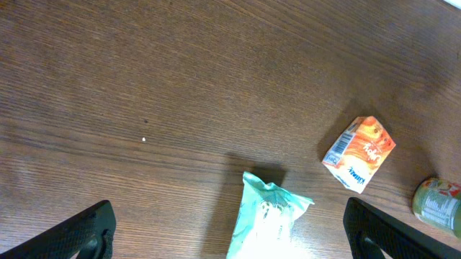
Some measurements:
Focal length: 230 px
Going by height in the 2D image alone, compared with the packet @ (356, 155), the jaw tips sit lower.
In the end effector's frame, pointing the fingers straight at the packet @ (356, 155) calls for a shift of 13.8 centimeters to the right and 6.6 centimeters down.
